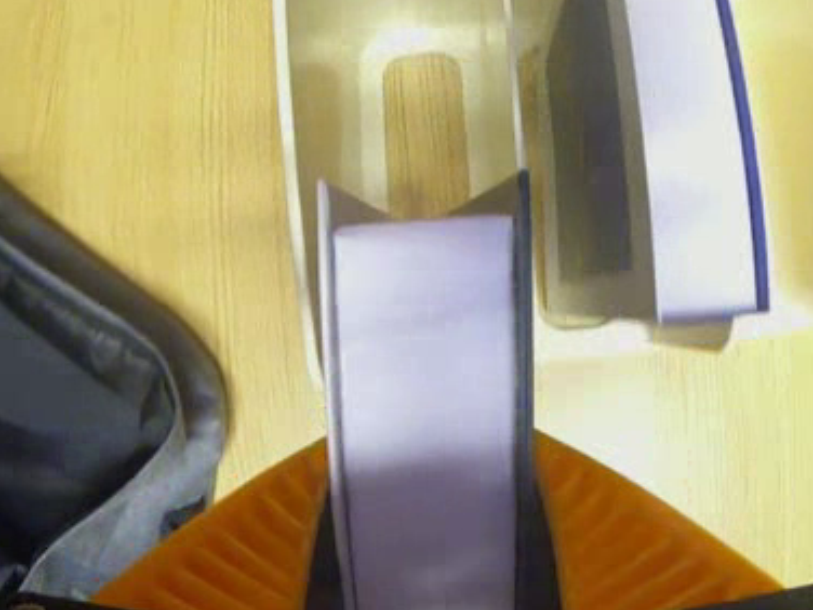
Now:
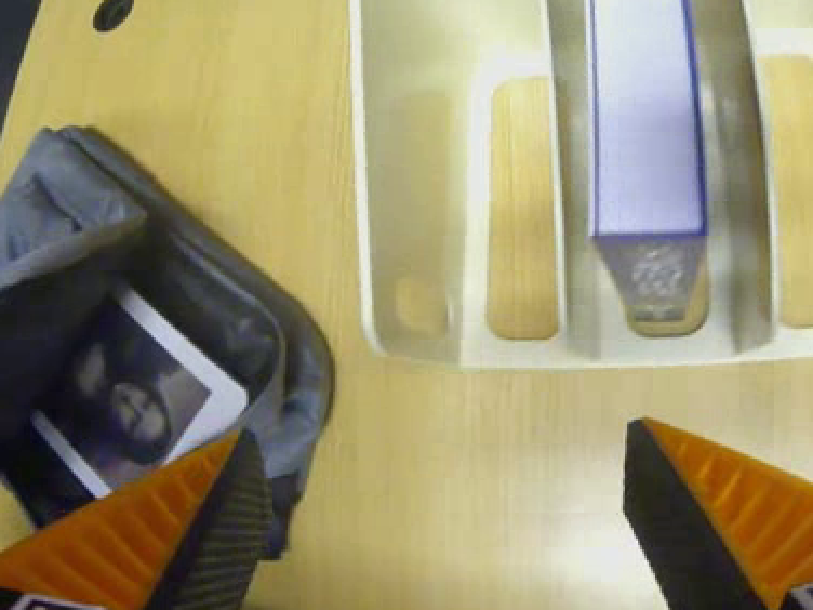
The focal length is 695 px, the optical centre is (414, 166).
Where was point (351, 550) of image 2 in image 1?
hidden
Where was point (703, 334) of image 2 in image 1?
[615, 324]
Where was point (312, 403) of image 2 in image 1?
[212, 431]
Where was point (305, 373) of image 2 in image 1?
[201, 399]
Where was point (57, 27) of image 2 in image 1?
out of view
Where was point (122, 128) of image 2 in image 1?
out of view
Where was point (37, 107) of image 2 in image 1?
out of view
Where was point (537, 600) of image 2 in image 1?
hidden
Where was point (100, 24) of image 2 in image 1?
out of view
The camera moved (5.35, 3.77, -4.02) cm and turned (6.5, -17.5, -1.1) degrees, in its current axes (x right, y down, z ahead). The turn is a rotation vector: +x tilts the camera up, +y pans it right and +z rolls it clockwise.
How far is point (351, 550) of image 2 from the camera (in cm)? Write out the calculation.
Same point in image 1: hidden, so can't triangulate
Depth by eye ≈ 36.7 cm
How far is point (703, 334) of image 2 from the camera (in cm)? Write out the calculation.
Same point in image 1: (615, 324)
Lens distortion: too large to triangulate
Depth by eye ≈ 33.5 cm
